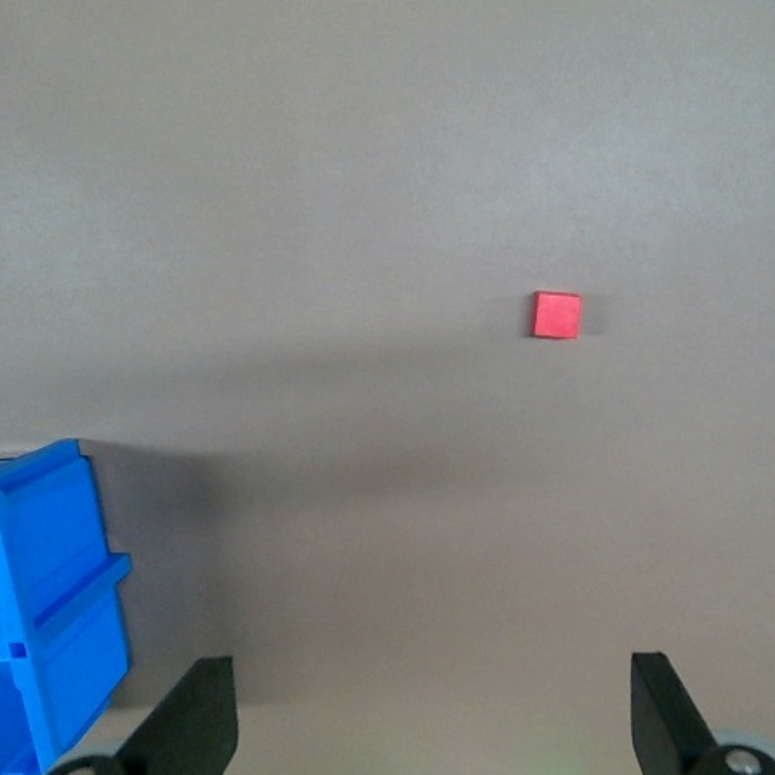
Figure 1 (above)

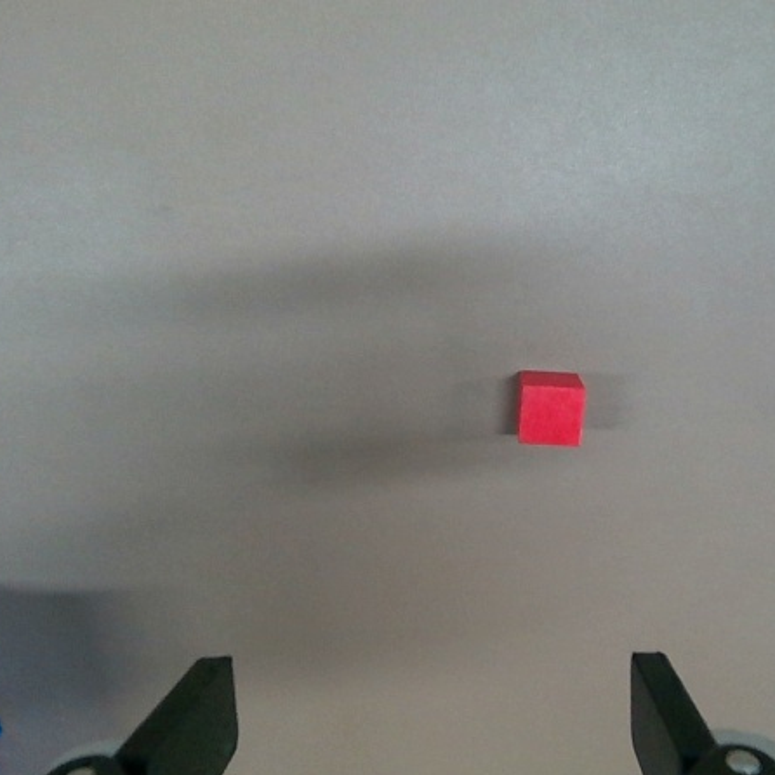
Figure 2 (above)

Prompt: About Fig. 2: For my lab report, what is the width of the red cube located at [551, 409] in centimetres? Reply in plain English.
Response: 3.8cm or so.

